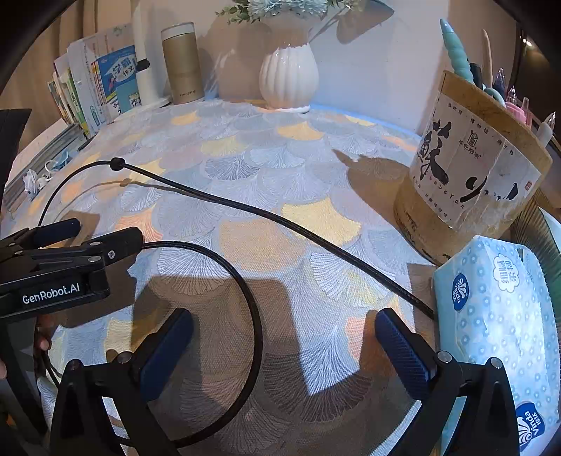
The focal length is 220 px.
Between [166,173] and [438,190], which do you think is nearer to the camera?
[438,190]

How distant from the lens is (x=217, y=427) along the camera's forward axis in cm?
7.4

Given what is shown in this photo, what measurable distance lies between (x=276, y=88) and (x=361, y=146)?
0.158 metres

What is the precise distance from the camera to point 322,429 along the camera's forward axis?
7.5 cm

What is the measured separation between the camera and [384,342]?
0.092 meters

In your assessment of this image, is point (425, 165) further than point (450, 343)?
Yes

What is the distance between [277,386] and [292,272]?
6.5 centimetres

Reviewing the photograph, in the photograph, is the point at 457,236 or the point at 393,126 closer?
the point at 457,236

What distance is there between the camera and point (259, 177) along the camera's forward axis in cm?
18.1

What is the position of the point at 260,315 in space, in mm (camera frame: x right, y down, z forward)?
(-12, 35, 111)

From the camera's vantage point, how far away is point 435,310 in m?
0.110

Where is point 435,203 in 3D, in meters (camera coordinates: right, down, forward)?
(0.100, -0.030, 0.113)

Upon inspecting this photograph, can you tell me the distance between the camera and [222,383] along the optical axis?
8.9 centimetres

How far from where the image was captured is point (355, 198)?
0.167 metres

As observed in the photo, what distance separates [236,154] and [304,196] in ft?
0.313

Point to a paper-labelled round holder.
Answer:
(469, 175)

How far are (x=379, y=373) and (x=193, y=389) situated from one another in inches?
3.78

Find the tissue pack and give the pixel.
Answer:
[497, 315]

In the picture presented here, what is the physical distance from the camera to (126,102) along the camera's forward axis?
0.368 metres
